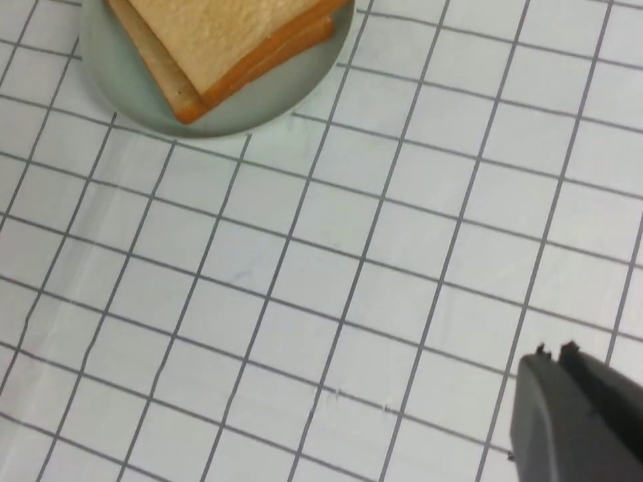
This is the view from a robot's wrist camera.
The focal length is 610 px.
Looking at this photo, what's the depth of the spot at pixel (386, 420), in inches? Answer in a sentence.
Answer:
The camera is separated from the spot at pixel (386, 420) by 13.6 inches.
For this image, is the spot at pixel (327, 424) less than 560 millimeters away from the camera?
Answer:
Yes.
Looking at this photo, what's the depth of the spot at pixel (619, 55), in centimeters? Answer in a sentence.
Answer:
Relative to the camera, the spot at pixel (619, 55) sits at a depth of 37.0 centimeters.
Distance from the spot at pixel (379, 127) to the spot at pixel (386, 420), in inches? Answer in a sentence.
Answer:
The vector from the spot at pixel (386, 420) to the spot at pixel (379, 127) has a length of 7.0 inches.
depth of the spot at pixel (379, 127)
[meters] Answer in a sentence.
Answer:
The spot at pixel (379, 127) sits 0.386 meters from the camera.
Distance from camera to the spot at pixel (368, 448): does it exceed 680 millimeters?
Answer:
No.
